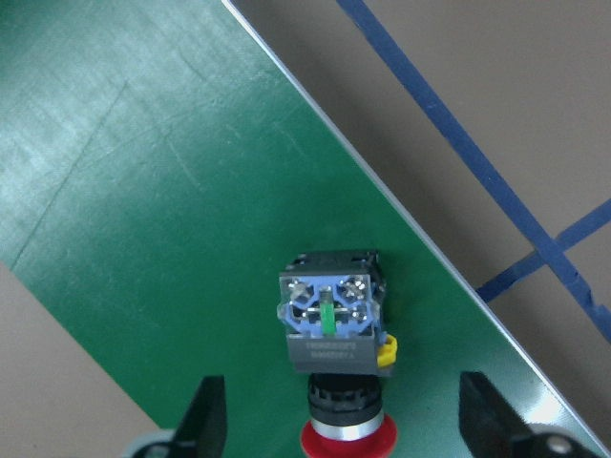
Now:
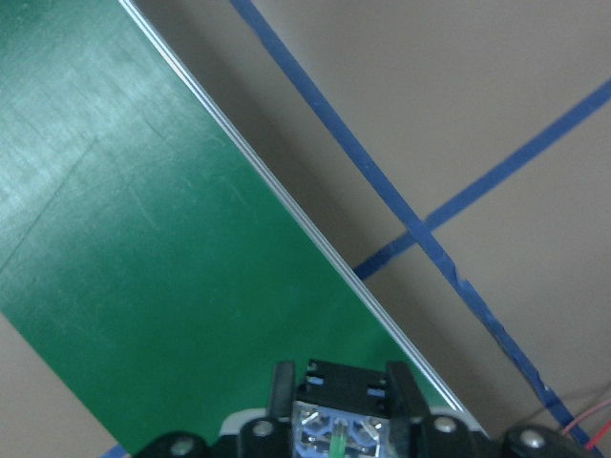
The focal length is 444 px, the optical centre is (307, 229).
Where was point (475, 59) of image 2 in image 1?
out of view
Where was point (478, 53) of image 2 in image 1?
out of view
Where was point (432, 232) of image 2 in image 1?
[565, 252]
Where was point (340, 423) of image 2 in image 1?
moved
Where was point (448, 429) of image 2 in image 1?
on the gripper
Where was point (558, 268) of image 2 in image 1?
out of view
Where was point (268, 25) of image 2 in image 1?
[375, 18]
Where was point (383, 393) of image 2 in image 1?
on the gripper
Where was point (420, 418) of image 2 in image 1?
on the gripper
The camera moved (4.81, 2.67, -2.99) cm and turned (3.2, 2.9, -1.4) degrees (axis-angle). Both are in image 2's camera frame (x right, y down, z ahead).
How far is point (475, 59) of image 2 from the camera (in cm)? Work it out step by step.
Match in image 1: out of view, so can't triangulate
Depth by eye ≈ 25.3 cm
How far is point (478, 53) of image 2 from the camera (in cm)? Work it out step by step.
Match in image 1: out of view, so can't triangulate
Depth by eye ≈ 25.3 cm
